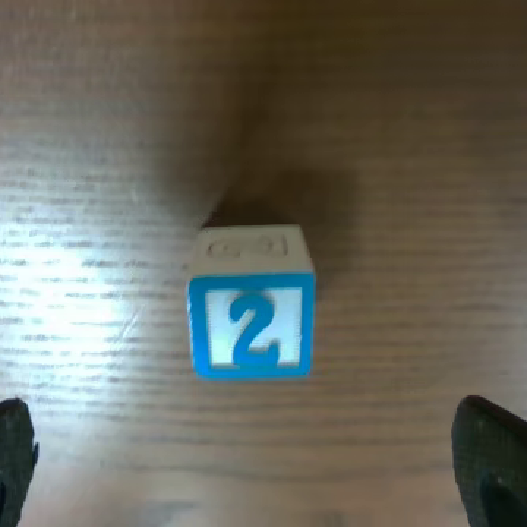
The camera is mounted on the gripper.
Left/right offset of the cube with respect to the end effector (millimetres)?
4 mm right
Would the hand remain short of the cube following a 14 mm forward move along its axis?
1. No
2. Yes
2
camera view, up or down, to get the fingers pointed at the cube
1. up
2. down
1
